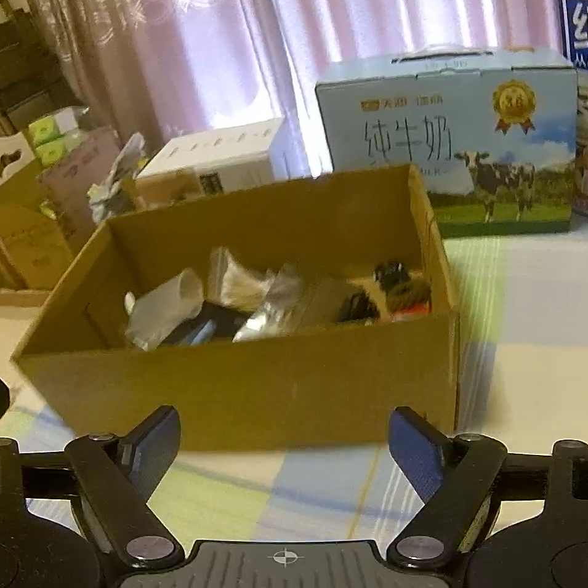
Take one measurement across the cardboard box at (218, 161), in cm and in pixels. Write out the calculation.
Real span ≈ 18.9 cm
Opposite edges: (137, 177), (287, 148)
Span in pixels = √((287 - 137)² + (177 - 148)²) = 153 px
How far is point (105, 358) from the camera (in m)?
0.296
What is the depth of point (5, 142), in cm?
128.5
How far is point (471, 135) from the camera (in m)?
0.419
